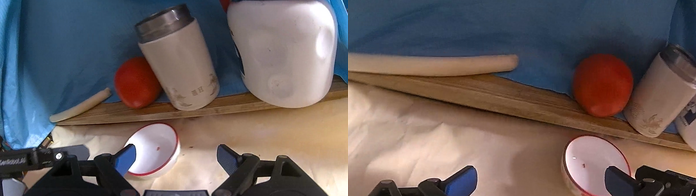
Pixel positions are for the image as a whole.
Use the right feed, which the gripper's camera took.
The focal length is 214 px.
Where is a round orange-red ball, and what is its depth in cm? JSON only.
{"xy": [603, 84], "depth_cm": 21.6}
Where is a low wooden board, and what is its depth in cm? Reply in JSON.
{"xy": [493, 95], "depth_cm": 21.9}
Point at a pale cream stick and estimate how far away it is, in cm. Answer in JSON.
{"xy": [425, 63], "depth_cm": 19.3}
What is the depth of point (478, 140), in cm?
24.4
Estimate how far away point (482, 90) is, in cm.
21.8
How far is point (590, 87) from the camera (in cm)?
22.1
